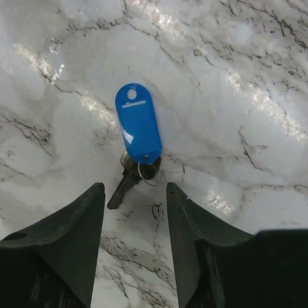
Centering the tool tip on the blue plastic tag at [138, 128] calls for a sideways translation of 0.1 inches right.
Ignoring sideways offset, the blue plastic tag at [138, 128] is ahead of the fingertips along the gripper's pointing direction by 1.0 inches.
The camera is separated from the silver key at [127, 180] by 6.4 inches.
